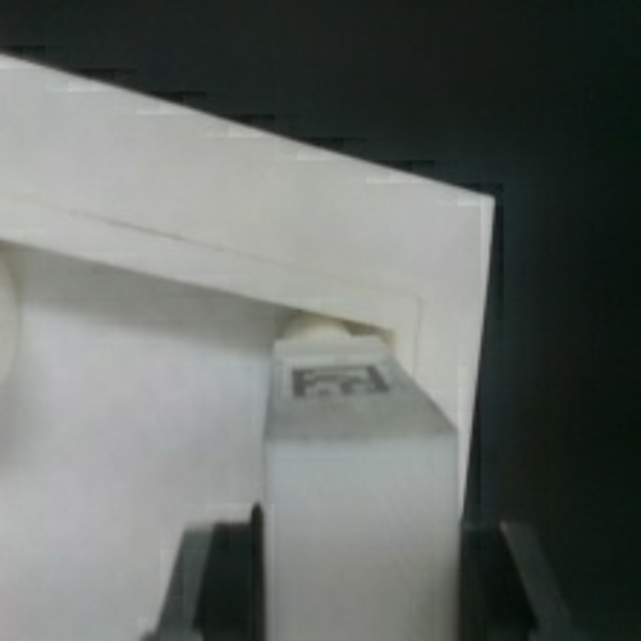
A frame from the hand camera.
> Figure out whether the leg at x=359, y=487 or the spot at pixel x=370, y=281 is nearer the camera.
The leg at x=359, y=487, by the look of it.
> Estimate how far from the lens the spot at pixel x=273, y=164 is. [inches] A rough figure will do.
Depth: 5 in.
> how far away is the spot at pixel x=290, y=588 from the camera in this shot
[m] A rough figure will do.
It's 0.07 m away.
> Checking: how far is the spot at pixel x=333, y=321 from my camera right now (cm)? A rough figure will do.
Roughly 13 cm.
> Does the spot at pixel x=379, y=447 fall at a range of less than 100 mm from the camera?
yes
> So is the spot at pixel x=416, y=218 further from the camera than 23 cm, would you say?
no
